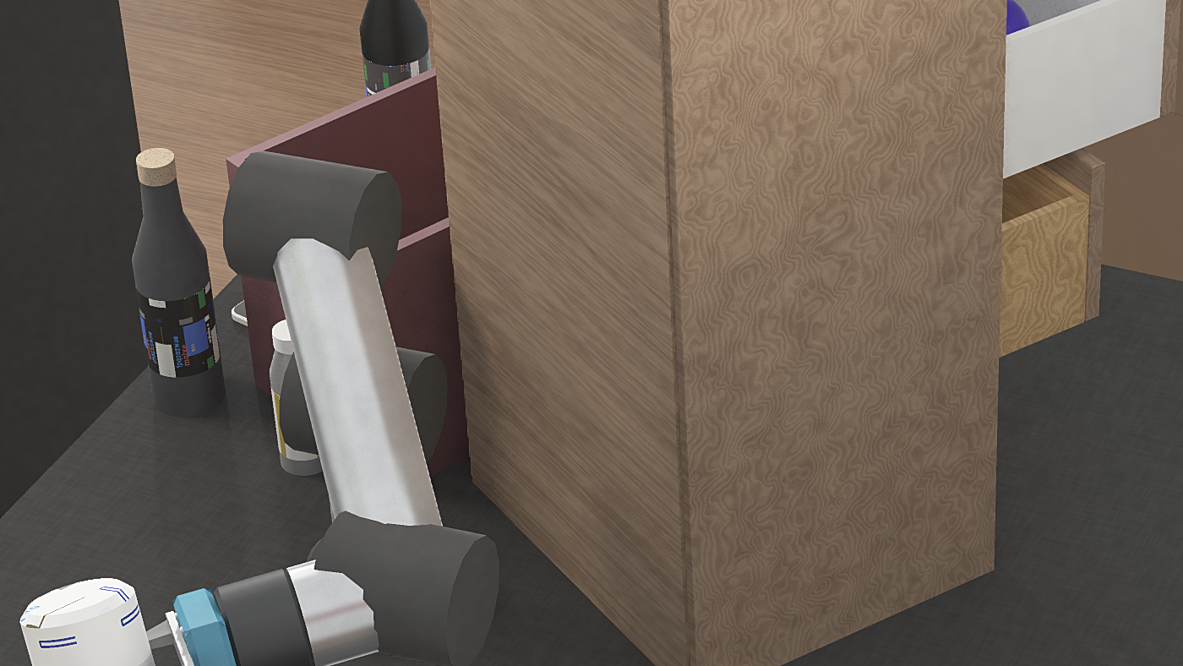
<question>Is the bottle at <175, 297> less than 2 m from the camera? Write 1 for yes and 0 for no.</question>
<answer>0</answer>
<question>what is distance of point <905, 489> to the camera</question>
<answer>Around 2.49 m.</answer>
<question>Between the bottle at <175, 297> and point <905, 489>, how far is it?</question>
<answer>Roughly 0.63 m.</answer>
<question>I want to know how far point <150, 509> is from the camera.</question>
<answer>I'd estimate 2.70 m.</answer>
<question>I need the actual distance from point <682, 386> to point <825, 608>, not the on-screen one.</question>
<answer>About 0.27 m apart.</answer>
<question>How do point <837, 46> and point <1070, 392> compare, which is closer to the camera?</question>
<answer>Point <837, 46> is closer.</answer>
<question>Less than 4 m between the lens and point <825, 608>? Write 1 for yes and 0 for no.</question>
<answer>1</answer>
